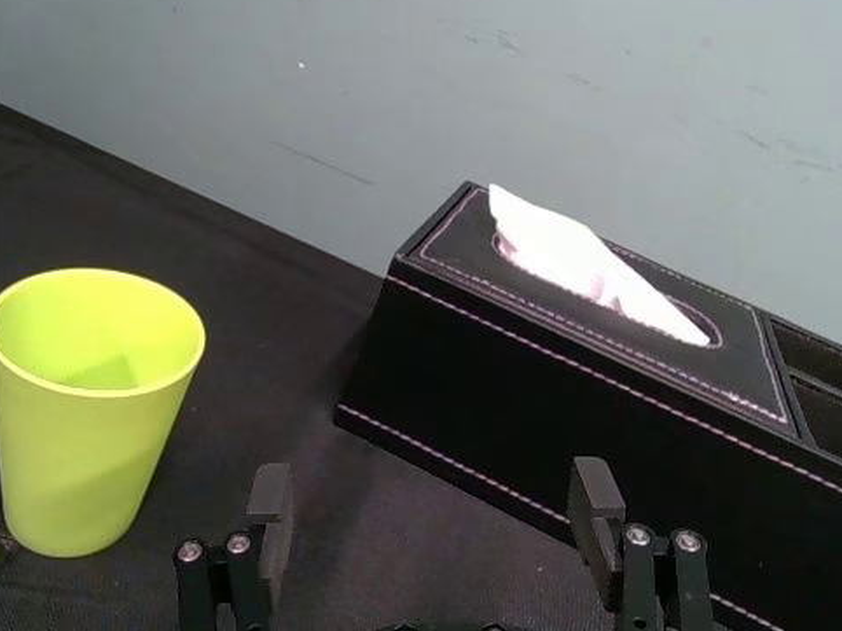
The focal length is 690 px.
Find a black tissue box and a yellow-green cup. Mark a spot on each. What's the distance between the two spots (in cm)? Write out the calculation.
Black tissue box: pixel (771, 437), depth ≈ 25.5 cm
Yellow-green cup: pixel (95, 350), depth ≈ 24.1 cm
Difference across the image ≈ 24.8 cm
Depth difference = 25.5 - 24.1 = 1.4 cm
Total distance = √(difference across the image² + depth difference²) = √(24.8² + 1.4²) = 24.8 cm
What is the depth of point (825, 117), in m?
0.558
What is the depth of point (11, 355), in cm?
21.1
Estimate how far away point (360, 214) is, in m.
0.731
